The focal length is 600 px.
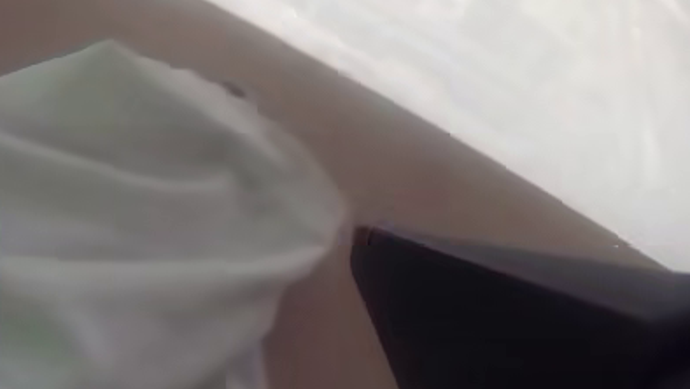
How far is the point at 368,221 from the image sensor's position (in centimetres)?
34.4

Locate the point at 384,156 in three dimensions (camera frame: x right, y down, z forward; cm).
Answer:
(2.5, -2.3, 37.4)

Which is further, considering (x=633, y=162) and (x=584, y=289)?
(x=633, y=162)

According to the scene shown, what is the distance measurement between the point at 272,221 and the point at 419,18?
419mm

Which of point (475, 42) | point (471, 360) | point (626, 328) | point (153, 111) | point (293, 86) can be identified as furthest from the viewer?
point (475, 42)

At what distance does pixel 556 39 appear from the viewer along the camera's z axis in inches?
22.87

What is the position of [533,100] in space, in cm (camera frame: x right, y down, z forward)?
(21.2, -9.4, 64.1)

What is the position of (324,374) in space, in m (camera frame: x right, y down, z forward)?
(-0.006, 0.088, 0.288)

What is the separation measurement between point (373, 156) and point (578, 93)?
1.150ft

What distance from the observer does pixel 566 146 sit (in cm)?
66.9

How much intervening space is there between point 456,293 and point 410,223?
0.899 feet

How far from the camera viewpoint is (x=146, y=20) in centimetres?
35.3

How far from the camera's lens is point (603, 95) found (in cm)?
60.7

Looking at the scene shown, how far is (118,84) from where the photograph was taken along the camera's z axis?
0.233 m

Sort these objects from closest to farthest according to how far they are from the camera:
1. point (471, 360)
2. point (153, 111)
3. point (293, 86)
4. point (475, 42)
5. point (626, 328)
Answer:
point (626, 328) → point (471, 360) → point (153, 111) → point (293, 86) → point (475, 42)

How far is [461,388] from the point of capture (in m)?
0.083

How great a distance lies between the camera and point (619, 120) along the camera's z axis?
0.621 meters

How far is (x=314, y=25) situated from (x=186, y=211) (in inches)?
18.15

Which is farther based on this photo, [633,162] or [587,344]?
[633,162]

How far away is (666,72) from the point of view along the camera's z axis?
0.565 metres

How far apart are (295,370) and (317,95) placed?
17.6 centimetres

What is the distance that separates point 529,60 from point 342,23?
0.687ft

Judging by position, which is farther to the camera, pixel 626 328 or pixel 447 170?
pixel 447 170
